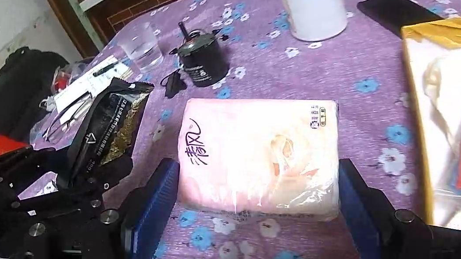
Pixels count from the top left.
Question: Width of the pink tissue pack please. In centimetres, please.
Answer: 5.1

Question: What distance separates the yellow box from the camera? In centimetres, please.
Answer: 17.2

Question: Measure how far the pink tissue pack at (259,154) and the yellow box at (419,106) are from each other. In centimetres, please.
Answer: 13.4

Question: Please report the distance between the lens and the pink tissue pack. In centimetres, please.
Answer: 11.2

